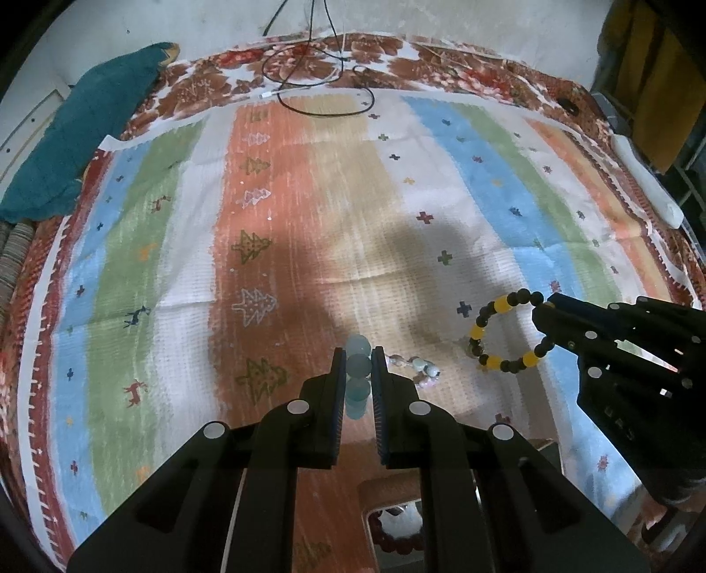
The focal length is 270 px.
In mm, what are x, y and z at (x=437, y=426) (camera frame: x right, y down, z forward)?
(23, 39, 68)

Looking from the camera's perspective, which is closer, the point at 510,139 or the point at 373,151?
the point at 373,151

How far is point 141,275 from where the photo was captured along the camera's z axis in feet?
0.757

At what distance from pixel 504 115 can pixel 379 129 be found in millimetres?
369

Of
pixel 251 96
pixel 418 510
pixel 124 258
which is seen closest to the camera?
pixel 418 510

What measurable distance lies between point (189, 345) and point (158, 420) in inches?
3.06

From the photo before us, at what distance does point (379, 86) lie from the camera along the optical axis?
1.530 feet

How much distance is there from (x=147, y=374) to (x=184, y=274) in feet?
0.351

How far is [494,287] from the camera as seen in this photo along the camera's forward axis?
0.834 ft

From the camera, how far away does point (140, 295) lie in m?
0.220

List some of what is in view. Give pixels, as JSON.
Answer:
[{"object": "pale blue bead bracelet", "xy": [358, 368]}, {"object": "mirror", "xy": [397, 518]}, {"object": "dark red bead bracelet", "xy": [397, 544]}, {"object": "white roll", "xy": [648, 180]}, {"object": "teal cloth", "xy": [84, 132]}]

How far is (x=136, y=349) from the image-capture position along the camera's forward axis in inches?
7.66

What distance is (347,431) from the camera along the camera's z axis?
0.617 ft

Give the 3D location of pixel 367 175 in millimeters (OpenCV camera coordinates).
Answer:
(13, -144, 316)

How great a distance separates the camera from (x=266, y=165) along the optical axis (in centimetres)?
31.2

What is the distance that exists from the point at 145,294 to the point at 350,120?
38.1 cm

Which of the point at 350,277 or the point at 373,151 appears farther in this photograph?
the point at 373,151

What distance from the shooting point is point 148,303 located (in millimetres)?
217
